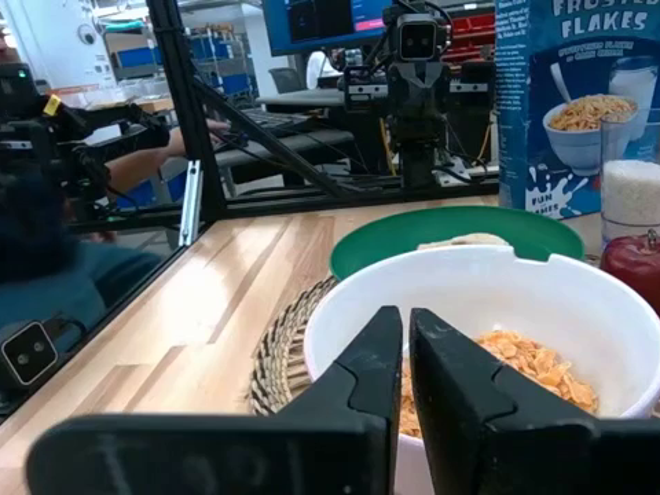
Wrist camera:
Q1. Could you estimate how far the point at (294, 138) is from the camera?
A1. Roughly 1149 mm.

Q2. the point at (202, 290) or the point at (391, 362) nearer to camera
A2. Pretty sure it's the point at (391, 362).

Q3. Which one is closer up, the point at (314, 252) or the point at (274, 345)?
A3. The point at (274, 345) is in front.

Q4. Compute the depth of the point at (468, 414) in camera coordinates.
A4. 60 mm or so.

Q5. What's the range from the camera to the point at (0, 411)?
A5. 388 mm.

